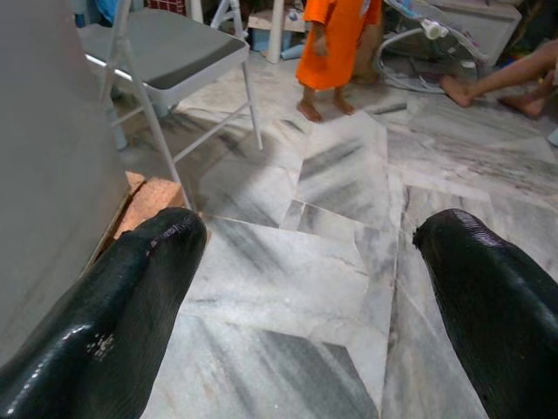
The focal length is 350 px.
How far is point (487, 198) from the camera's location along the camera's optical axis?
1.27m

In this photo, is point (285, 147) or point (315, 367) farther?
point (285, 147)

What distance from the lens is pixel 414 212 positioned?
1.18 m

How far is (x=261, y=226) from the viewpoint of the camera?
107.3cm

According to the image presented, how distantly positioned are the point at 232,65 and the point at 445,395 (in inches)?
39.02

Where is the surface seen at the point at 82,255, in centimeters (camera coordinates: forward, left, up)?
(65.4, 37.0, -9.2)

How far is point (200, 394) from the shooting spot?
0.76 meters

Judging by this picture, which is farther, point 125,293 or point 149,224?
point 149,224

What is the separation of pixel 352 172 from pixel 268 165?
307 mm

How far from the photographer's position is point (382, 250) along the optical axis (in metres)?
1.06

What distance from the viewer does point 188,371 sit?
783mm

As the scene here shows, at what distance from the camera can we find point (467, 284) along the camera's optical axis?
0.08 m

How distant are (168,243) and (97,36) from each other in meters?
1.00

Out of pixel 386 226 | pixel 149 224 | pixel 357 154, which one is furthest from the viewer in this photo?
pixel 357 154

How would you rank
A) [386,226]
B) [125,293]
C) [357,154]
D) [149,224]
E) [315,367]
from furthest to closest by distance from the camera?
[357,154], [386,226], [315,367], [149,224], [125,293]

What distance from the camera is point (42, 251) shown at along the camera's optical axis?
0.55m

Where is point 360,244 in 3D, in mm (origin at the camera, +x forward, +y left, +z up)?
(1061, -243, -117)

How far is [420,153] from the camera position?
1411 mm

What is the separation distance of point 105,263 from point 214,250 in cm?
94.6

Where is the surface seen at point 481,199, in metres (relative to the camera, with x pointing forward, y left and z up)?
(1.259, -0.726, 0.024)

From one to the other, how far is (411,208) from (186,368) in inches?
33.56

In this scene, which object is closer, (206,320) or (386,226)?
(206,320)

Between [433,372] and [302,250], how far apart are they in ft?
1.47
